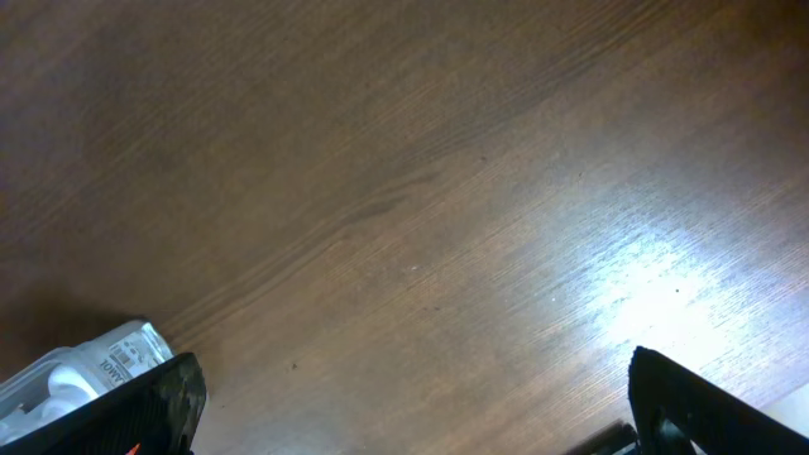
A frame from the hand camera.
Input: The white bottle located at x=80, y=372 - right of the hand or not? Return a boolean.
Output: false
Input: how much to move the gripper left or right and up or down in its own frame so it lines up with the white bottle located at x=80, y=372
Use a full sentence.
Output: The sideways and vertical offset from the gripper's axis to the white bottle located at x=80, y=372 is 9.5 in to the left and 6.1 in down.
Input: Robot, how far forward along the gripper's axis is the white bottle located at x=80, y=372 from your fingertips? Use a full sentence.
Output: Along where the gripper points, the separation between its tips and the white bottle located at x=80, y=372 is 6.2 in.
